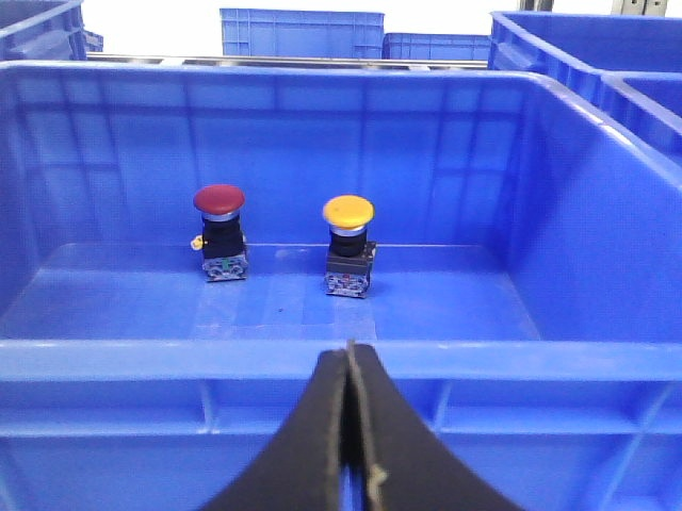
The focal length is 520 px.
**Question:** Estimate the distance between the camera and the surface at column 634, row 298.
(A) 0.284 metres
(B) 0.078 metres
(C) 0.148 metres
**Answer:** A

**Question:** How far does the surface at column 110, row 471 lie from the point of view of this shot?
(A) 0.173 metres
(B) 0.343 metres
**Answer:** A

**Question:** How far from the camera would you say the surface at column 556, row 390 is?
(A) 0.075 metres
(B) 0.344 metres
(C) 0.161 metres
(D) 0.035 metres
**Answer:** C

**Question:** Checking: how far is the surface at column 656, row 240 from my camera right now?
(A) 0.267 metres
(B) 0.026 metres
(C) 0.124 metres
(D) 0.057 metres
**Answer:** A

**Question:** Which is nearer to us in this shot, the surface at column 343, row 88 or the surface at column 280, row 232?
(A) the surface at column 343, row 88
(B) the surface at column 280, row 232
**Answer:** A

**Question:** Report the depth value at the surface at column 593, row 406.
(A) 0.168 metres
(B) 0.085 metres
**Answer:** A

